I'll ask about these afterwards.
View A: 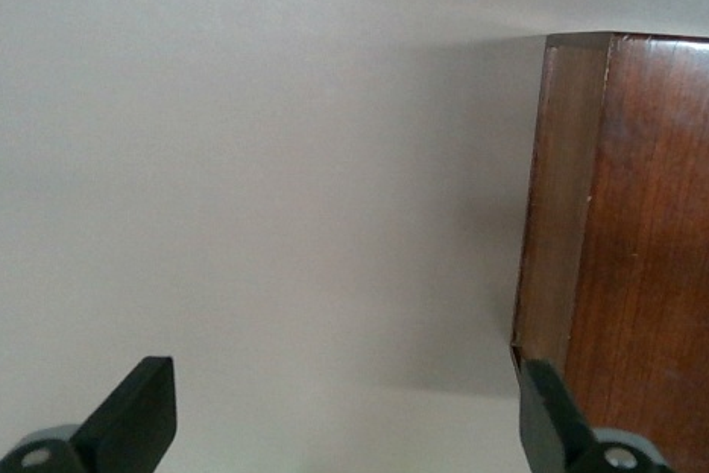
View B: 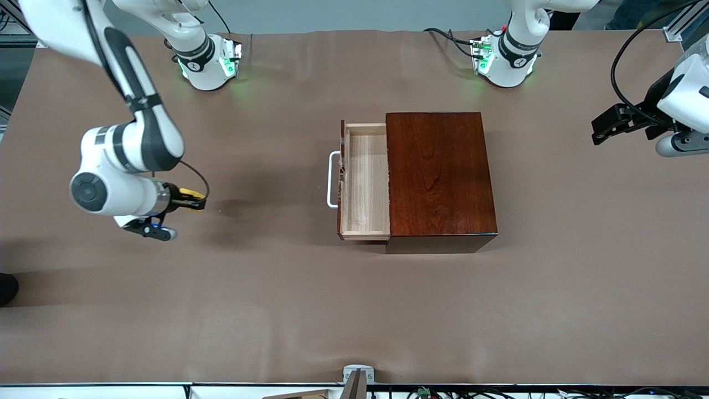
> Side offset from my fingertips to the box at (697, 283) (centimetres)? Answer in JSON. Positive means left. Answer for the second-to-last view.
{"left_cm": -23.3}
